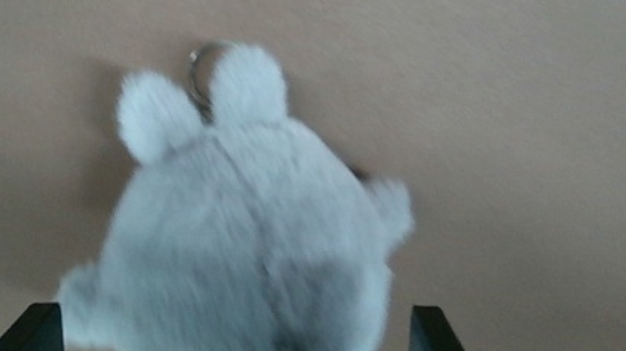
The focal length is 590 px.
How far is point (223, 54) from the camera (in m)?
0.205
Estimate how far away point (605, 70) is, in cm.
23.3
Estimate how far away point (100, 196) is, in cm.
20.5
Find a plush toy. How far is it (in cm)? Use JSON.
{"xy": [235, 286], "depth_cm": 15.6}
